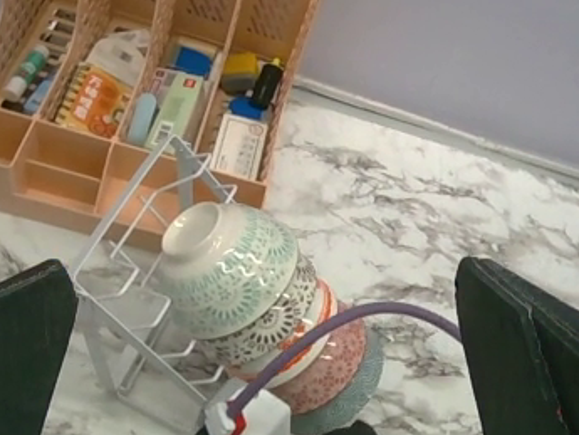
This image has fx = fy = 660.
1. How far does the spot at x=395, y=424 sit from the spot at x=217, y=61? Report lengths in metres.
0.487m
2. what depth is the spot at x=217, y=61 at
Report lengths in metres.
0.843m
3. Guess how far the spot at x=517, y=424 is from the lens. Report lengths in metres.
0.111m
4. Would you say the spot at x=395, y=424 lies more than 0.4m from where the camera is?
yes
5. i need the depth for the spot at x=284, y=165
Report lengths in metres.
0.813m
